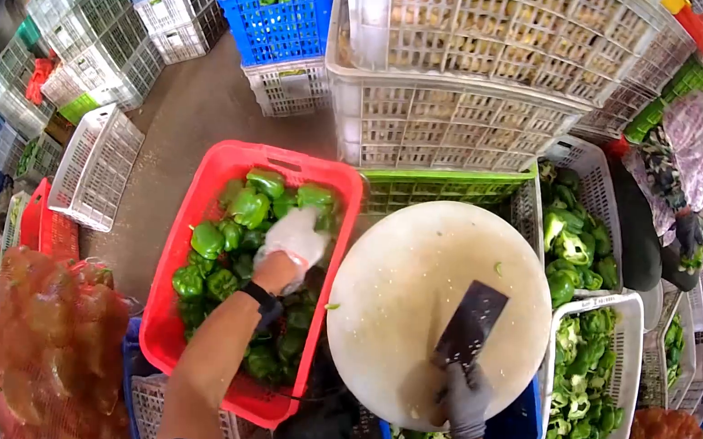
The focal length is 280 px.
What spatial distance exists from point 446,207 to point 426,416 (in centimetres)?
41.9

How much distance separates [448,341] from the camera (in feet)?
1.433

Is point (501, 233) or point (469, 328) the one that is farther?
point (501, 233)

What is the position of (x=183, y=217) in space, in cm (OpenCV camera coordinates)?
(-42.2, -0.6, 60.7)

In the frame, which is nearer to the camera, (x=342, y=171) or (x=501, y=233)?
(x=501, y=233)

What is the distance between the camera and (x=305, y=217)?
478mm

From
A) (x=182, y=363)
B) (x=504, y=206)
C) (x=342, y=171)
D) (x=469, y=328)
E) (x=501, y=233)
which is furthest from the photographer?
(x=504, y=206)

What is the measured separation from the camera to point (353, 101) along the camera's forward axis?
42.7cm

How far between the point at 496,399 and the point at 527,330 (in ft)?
0.517

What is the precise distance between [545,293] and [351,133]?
52.9cm

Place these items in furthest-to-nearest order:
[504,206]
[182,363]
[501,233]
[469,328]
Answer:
[504,206] → [501,233] → [469,328] → [182,363]

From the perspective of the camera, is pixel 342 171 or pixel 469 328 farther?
pixel 342 171

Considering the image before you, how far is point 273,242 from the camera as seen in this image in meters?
0.443

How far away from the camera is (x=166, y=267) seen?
56.1cm

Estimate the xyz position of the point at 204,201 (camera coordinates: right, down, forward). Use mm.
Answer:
(-399, -49, 680)

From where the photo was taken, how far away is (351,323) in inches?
19.13

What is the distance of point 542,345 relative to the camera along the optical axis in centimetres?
44.3

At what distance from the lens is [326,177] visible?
0.664 m

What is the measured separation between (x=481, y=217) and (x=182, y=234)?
709 mm

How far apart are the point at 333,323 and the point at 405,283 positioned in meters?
0.155

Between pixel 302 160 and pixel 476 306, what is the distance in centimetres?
48.5

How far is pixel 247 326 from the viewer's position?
1.104 ft

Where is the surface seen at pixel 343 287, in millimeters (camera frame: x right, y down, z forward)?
(-15, 127, 517)
